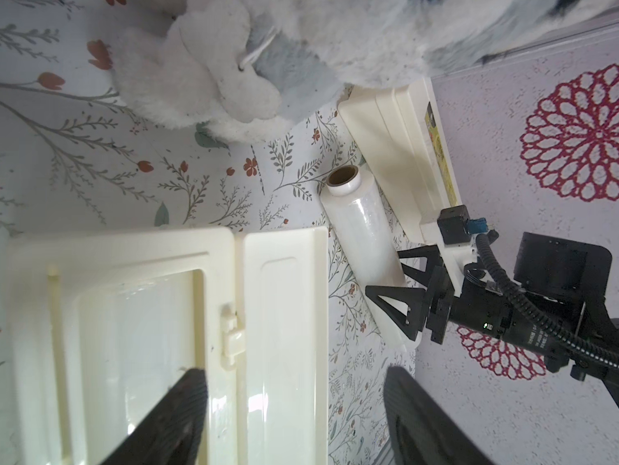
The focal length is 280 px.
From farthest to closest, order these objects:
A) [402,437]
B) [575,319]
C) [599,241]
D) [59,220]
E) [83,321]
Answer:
1. [599,241]
2. [575,319]
3. [59,220]
4. [83,321]
5. [402,437]

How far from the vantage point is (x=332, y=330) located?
385 mm

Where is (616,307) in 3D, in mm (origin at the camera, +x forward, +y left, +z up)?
(488, -523, -118)

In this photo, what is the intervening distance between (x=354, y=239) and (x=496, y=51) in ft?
0.84

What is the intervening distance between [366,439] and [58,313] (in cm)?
53.3

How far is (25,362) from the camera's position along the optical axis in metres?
0.10

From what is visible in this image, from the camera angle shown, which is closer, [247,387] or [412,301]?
[247,387]

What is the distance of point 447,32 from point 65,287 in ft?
0.55

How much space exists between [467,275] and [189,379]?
0.31 metres

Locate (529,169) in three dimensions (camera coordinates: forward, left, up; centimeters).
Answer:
(54.6, -43.0, 11.6)

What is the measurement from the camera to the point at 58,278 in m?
0.10

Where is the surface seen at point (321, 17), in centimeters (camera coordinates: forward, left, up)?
(9.2, -0.4, 6.8)

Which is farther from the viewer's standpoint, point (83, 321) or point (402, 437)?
point (83, 321)

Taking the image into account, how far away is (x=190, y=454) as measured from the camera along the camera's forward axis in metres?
0.08

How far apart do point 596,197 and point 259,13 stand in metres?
0.64

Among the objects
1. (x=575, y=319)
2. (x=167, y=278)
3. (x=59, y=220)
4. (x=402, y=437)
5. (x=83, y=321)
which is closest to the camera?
(x=402, y=437)

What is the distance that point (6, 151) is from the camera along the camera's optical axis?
0.14 meters

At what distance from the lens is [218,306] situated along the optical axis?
0.505 ft

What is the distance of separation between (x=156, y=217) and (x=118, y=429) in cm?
12.2

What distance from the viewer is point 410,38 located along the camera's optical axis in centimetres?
10.3

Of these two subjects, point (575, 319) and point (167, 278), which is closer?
point (167, 278)

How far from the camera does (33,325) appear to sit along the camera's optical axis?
9.6 cm

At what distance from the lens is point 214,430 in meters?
0.16
